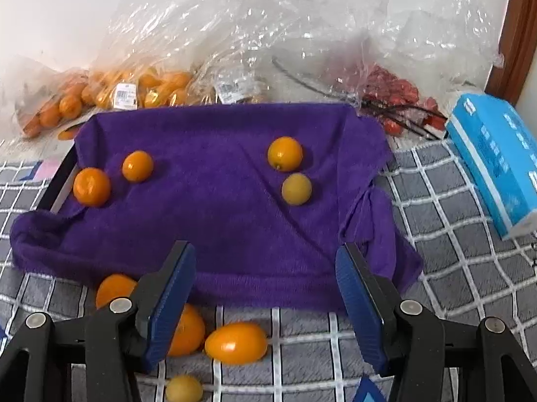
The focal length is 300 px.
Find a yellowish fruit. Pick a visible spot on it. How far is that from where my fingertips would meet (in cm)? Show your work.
Where the fingertips would meet: at (267, 254), depth ~ 12.9 cm
Yellowish fruit: at (296, 189), depth ~ 26.1 cm
Ahead = object depth - fingertip depth = 26.1 - 12.9 = 13.2 cm
Right of the fingertips ~ 2.6 cm
Down from the fingertips ~ -2.1 cm
Distance = sqrt(ahead**2 + right**2 + down**2) = sqrt(13.2**2 + 2.6**2 + (-2.1)**2) = 13.6 cm
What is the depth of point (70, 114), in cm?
40.4
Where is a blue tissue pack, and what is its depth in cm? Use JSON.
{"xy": [508, 161], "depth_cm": 21.3}
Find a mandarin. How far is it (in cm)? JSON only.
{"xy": [91, 186], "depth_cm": 26.5}
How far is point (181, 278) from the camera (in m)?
0.09
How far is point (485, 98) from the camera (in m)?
0.26
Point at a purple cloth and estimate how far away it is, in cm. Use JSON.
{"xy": [220, 219], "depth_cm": 26.6}
